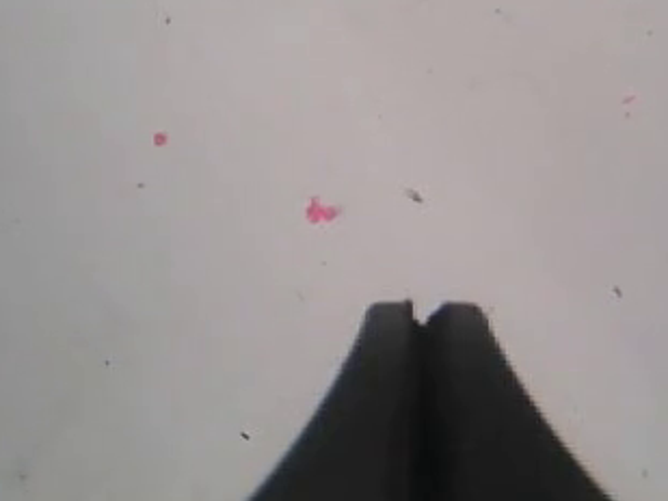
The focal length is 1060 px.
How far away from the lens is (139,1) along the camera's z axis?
332 millimetres

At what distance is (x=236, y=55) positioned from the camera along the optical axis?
31.9cm

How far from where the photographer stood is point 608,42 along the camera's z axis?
0.286 meters

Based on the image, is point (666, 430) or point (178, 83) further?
point (178, 83)

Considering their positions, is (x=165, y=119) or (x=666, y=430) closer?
(x=666, y=430)

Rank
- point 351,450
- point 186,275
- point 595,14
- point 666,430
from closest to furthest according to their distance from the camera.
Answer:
point 351,450, point 666,430, point 595,14, point 186,275

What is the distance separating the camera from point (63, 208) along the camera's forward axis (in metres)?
0.325

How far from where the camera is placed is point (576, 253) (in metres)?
0.278

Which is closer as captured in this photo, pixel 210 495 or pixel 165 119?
pixel 210 495

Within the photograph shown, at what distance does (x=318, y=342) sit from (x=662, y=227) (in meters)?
0.096

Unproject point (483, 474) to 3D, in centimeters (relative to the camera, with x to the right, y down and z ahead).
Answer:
(1.1, 1.7, 8.4)

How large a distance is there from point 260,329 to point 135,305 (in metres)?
0.039

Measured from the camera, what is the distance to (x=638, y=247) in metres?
0.273

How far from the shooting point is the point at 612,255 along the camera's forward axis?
275 millimetres

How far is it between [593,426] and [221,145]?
0.130 m

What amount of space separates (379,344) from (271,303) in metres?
0.195

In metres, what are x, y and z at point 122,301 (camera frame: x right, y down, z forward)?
(-0.060, 0.014, 0.314)

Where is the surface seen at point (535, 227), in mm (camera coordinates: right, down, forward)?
(53, -6, 283)

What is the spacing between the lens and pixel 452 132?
0.965 ft

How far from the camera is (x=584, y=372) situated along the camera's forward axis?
272mm

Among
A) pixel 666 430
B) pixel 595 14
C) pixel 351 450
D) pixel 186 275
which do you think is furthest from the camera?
pixel 186 275

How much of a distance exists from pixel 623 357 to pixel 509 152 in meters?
0.062
